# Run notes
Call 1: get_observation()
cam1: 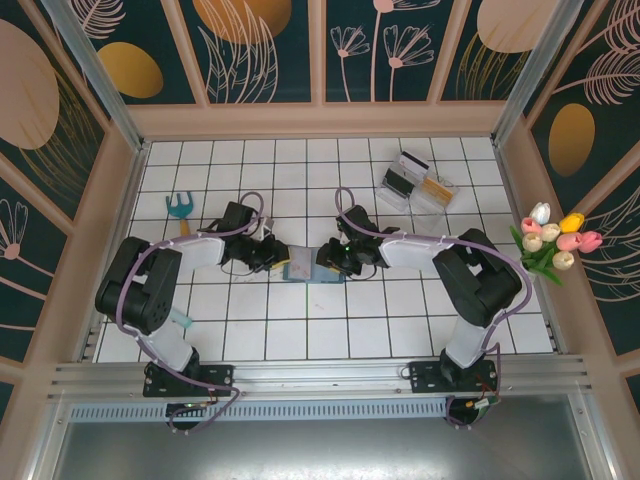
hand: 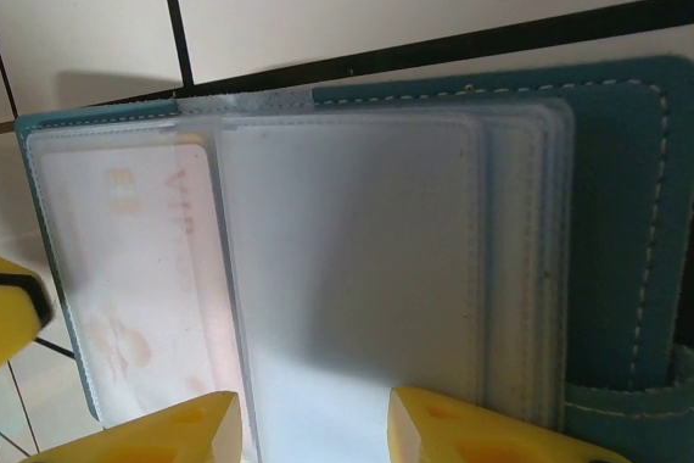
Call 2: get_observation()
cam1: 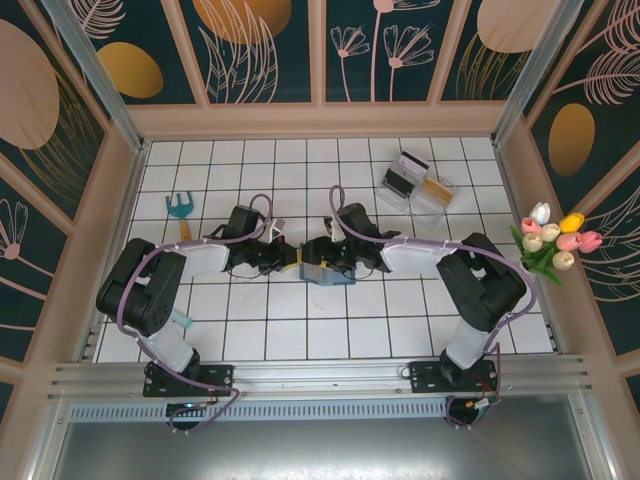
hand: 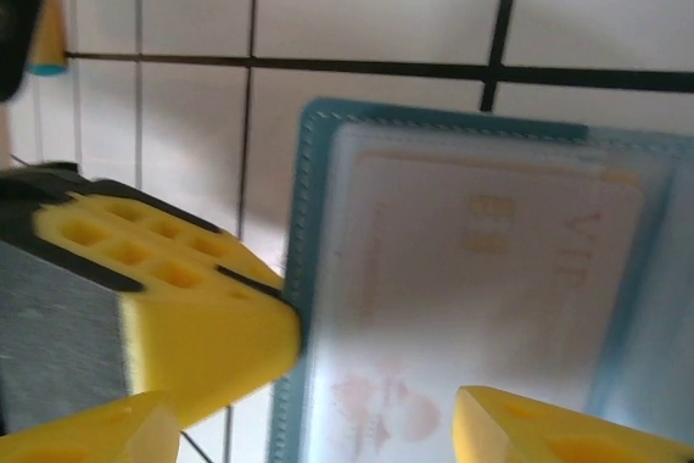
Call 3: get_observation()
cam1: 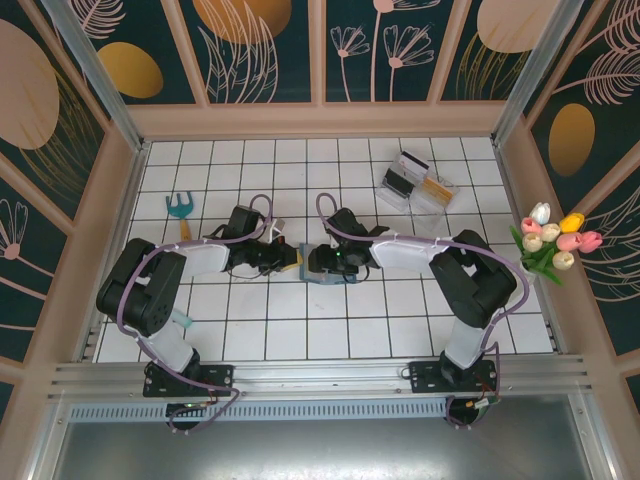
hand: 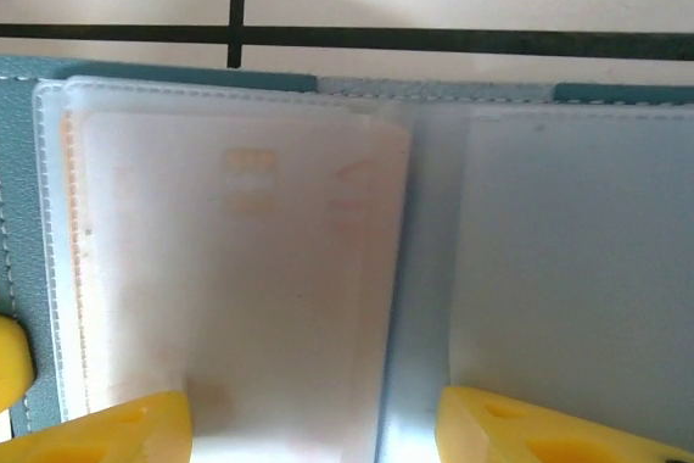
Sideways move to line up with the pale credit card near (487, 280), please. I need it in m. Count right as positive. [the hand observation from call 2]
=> +0.035
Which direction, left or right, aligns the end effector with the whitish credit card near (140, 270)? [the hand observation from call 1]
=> left
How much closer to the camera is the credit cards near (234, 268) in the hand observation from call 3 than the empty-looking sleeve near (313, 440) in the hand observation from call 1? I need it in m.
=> 0.023
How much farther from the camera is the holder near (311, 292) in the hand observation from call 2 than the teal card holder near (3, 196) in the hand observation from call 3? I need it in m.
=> 0.023
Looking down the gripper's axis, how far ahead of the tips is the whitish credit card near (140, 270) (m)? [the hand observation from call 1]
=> 0.045
